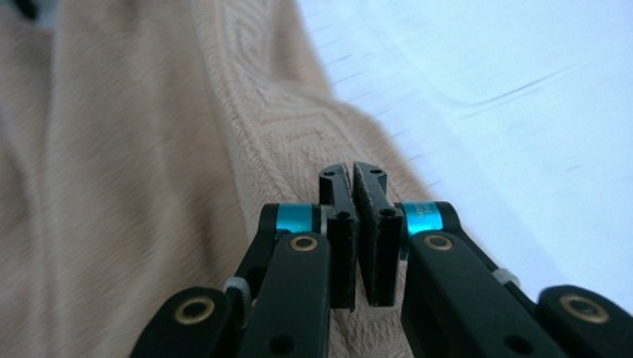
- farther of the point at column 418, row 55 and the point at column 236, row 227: point at column 418, row 55
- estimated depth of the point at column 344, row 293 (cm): 8.9
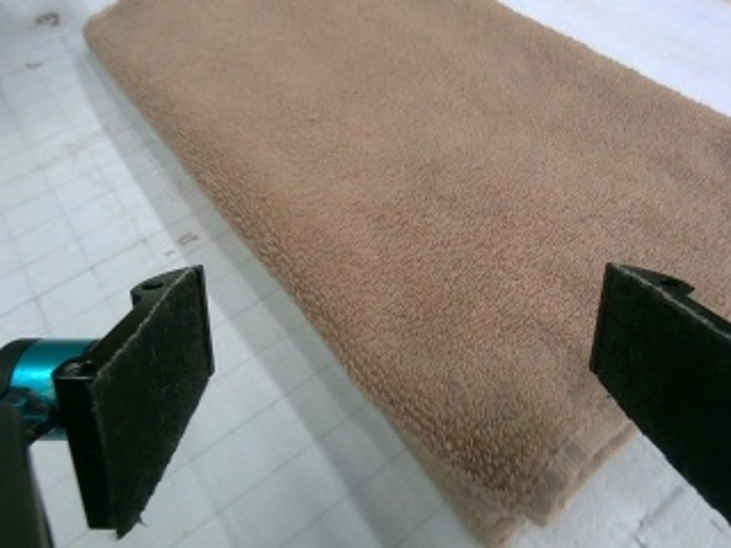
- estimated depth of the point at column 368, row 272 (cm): 17.1
